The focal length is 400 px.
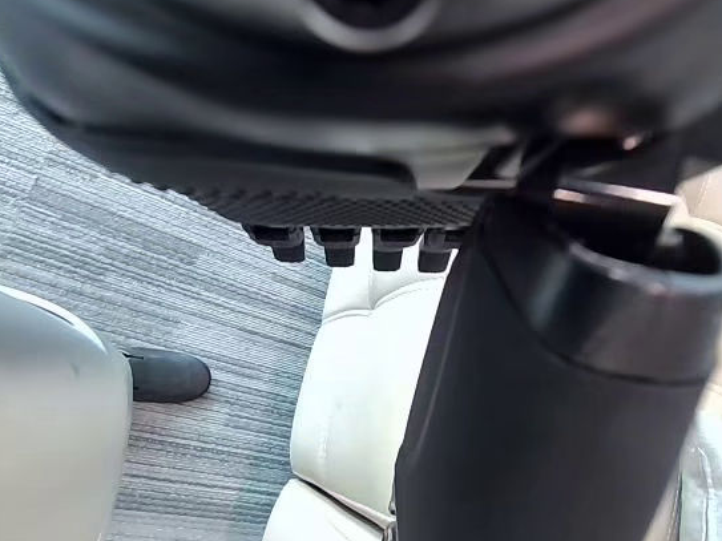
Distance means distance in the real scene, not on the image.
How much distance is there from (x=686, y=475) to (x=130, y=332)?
63.1 centimetres

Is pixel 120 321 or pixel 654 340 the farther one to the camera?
pixel 120 321

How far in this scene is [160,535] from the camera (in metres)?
0.482

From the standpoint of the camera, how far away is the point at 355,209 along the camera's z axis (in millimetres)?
74

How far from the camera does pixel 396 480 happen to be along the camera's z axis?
0.224 ft

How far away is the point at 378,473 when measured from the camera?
11.70 inches

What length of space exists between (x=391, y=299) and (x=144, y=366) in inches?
12.87

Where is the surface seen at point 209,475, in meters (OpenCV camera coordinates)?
(-0.207, 0.279, 0.519)

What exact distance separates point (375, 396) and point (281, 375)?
0.287 meters

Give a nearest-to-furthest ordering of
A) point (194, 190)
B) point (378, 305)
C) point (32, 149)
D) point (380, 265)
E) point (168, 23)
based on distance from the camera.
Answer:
point (168, 23)
point (194, 190)
point (380, 265)
point (378, 305)
point (32, 149)

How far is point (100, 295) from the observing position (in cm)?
50.9

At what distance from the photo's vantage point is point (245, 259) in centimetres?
59.4

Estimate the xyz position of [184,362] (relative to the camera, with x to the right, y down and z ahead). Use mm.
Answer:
(-230, 120, 512)

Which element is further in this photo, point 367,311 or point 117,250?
point 117,250

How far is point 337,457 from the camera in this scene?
14.05 inches

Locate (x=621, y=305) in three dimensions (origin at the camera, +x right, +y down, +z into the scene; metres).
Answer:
(0.027, 0.004, 0.040)

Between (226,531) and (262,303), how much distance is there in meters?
0.317

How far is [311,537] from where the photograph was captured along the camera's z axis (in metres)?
0.349

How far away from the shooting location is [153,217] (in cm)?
55.2

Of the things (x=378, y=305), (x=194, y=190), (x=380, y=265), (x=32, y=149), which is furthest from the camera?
(x=32, y=149)

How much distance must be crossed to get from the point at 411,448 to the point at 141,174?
0.191 feet

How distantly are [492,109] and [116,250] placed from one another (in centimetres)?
58.5
